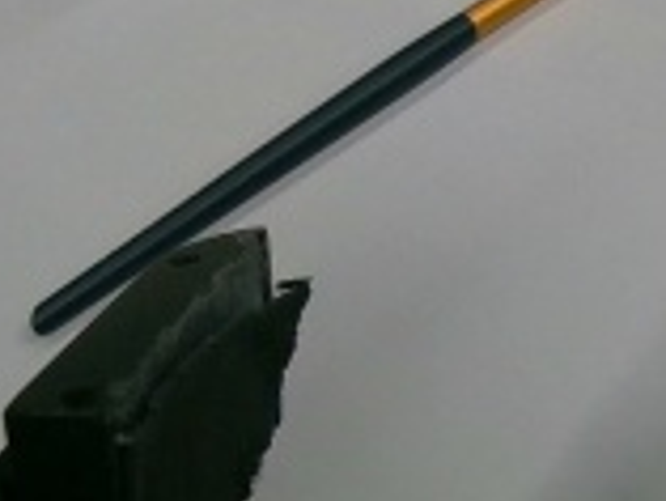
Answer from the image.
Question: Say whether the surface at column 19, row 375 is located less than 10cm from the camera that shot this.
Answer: No

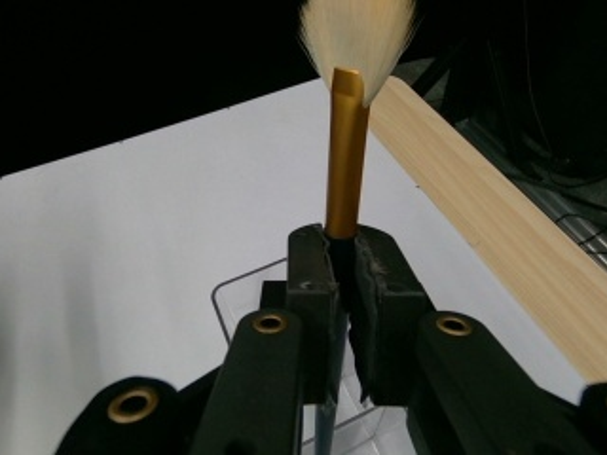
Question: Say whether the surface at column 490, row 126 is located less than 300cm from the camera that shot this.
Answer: Yes

